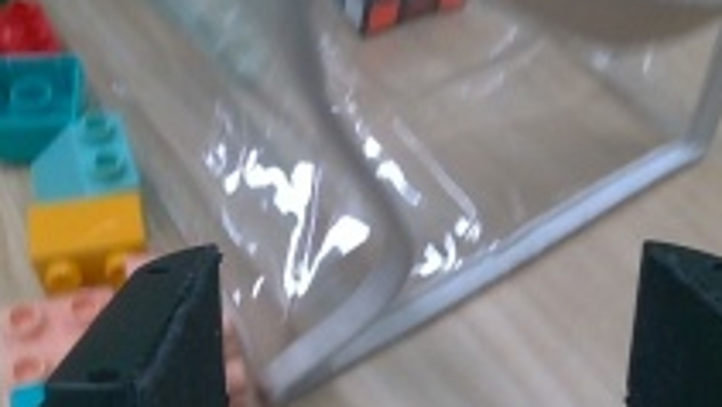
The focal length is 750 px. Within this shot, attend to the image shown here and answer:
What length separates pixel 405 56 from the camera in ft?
1.043

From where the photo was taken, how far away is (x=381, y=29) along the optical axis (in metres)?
0.323

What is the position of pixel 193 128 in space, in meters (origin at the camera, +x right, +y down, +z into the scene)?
(-0.063, -0.028, 0.281)

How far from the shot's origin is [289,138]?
0.283m

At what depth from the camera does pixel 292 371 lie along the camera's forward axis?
8.37 inches

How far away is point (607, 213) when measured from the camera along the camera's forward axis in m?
0.277

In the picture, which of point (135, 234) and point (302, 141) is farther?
point (302, 141)

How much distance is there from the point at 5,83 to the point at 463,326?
0.179m

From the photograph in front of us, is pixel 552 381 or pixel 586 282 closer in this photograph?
pixel 552 381

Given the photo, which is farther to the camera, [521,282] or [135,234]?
[521,282]

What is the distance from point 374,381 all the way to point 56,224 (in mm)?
104

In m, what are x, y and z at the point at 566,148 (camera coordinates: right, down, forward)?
(0.081, -0.021, 0.296)

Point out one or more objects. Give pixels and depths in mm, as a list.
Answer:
- bricks [59, 176]: 232 mm

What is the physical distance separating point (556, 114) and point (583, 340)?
10.4 cm

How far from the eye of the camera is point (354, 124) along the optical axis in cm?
29.1

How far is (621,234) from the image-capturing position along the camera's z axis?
0.272m

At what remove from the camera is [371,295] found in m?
0.209

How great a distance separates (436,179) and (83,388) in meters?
0.221
